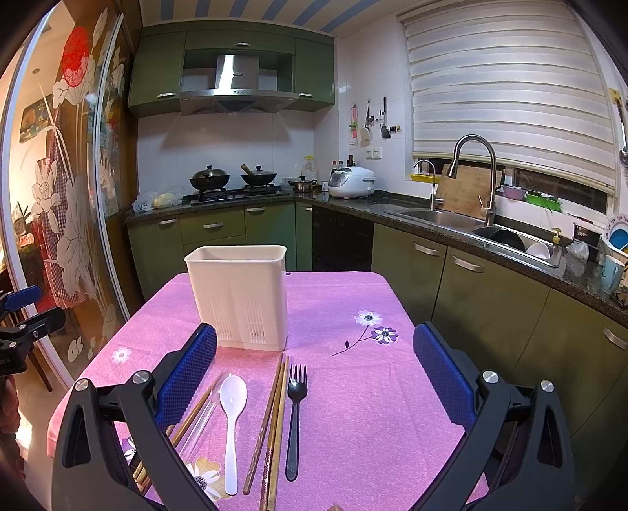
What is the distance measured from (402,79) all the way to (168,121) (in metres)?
1.93

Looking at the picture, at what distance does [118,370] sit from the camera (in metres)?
0.28

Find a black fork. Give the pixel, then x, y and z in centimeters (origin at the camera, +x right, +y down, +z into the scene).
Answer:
[294, 417], at (-2.0, 19.0, 24.8)

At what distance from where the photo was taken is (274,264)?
30.7 cm

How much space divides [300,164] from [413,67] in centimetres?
144.6

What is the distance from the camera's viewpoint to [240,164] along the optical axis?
2033 millimetres

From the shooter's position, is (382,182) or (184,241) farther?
(382,182)

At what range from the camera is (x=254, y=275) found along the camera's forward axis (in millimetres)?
312

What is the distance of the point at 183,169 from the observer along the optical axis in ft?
5.92

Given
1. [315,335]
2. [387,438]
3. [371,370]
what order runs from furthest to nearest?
[315,335] > [371,370] > [387,438]

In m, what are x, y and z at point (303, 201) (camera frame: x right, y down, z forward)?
(-0.059, -0.418, 1.710)

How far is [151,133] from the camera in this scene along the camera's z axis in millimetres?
1566

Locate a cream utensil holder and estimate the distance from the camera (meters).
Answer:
[240,297], 0.327 meters

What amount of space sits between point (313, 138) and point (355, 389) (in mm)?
2461

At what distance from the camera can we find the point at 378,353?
1.175ft

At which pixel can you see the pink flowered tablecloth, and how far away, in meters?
[353,393], 0.285 meters

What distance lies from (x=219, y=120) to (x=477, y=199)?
209.0cm

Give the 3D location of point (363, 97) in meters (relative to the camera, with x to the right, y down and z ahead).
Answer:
(0.429, -1.350, 1.662)

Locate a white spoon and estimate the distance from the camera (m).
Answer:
[232, 417], 0.239 m

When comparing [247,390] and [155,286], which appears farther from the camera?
[155,286]

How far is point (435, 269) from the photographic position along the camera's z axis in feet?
2.68
